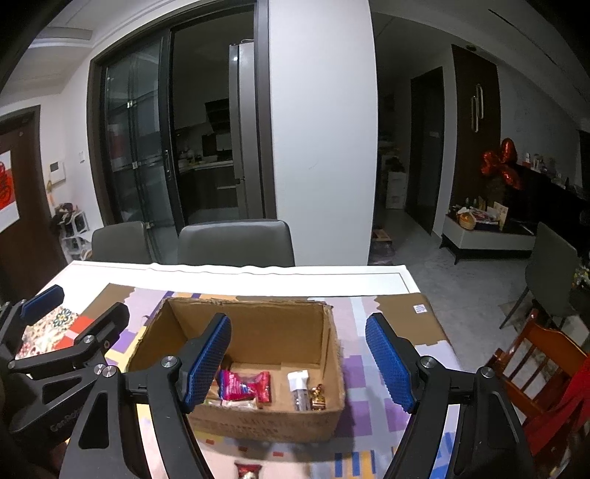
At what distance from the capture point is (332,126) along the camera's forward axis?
3.628 feet

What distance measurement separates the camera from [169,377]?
6.6cm

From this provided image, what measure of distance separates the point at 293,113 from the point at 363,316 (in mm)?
1104

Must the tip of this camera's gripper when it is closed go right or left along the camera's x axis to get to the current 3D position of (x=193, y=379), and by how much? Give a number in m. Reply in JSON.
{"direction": "left", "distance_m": 0.041}

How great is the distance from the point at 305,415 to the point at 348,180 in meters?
1.264

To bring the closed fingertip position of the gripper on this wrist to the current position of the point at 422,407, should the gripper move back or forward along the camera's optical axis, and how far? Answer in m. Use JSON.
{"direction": "back", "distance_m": 0.075}

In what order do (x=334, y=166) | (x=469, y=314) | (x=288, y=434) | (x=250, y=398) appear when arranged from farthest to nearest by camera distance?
(x=469, y=314), (x=334, y=166), (x=250, y=398), (x=288, y=434)

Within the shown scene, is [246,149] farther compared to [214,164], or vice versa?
[214,164]

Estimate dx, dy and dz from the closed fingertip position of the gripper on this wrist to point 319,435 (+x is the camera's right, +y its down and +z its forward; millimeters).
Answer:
(23, 172, 71)

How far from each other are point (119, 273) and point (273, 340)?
68.9cm

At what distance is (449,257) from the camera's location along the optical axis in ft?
6.716

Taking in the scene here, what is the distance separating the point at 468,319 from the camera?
128.3 cm

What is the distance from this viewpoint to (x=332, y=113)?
1.068 m

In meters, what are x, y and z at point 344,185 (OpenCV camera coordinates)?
(0.270, -0.397, 1.272)

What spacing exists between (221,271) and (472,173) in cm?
252.0

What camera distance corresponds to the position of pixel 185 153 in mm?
3249

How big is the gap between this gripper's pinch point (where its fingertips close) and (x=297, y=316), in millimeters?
172

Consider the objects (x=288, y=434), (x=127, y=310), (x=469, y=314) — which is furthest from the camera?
(x=469, y=314)

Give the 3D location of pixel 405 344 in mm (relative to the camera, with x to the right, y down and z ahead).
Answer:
(48, 41, 88)

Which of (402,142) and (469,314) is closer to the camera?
(469,314)

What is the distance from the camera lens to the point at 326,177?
1253 millimetres

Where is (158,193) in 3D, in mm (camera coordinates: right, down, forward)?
(-1071, -464, 1462)

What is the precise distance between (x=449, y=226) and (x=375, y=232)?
0.862 meters

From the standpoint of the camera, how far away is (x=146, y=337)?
8.95 inches

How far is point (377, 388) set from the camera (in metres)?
0.306

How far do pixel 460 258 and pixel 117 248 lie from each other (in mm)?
2786
